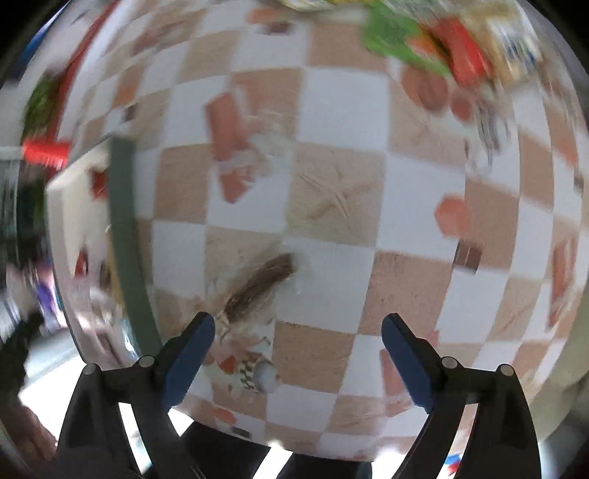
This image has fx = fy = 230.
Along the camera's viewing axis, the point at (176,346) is 76 mm out.
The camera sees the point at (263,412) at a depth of 202 mm.
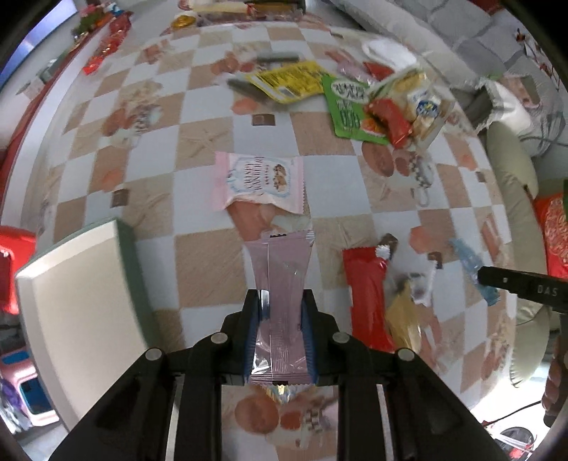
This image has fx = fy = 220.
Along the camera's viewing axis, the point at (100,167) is 189 mm out.
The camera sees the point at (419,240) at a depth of 203 mm.
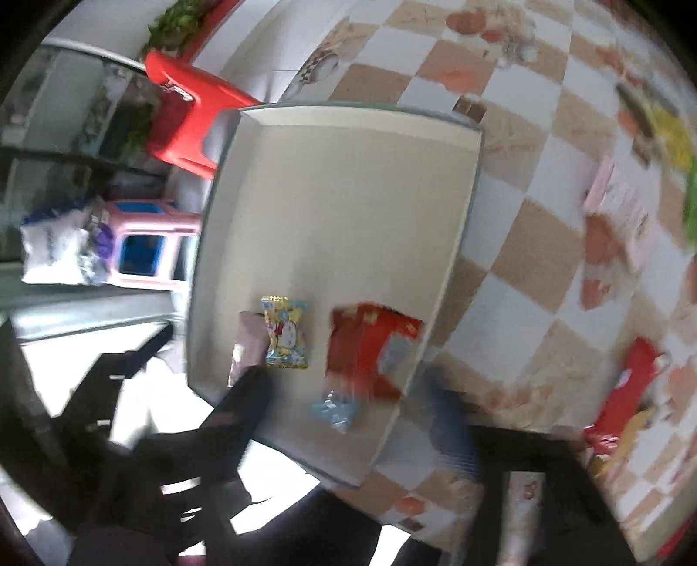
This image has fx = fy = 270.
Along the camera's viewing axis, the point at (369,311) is 201 mm out.
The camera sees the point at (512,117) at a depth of 154 mm.
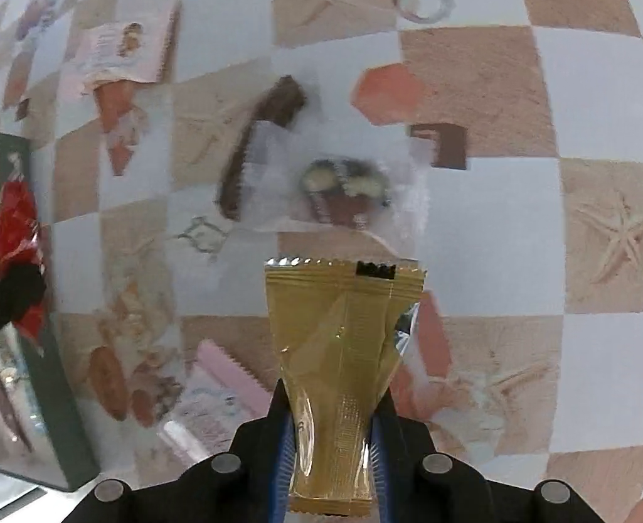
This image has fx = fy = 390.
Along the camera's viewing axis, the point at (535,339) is 160 mm out.
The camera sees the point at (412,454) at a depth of 76 mm.
